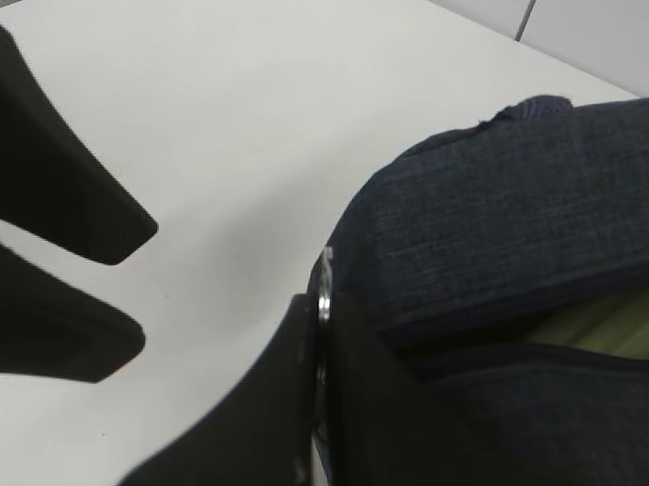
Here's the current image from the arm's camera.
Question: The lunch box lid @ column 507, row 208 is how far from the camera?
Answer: 14.7 cm

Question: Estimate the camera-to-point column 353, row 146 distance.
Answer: 41.1 cm

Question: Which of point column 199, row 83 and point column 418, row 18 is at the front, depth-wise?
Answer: point column 199, row 83

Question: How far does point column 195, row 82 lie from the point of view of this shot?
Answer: 45.0 cm

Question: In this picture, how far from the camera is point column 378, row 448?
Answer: 6.3 cm

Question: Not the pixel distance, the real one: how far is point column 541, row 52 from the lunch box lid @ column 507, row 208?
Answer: 44.8 cm

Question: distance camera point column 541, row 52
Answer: 52.3 cm

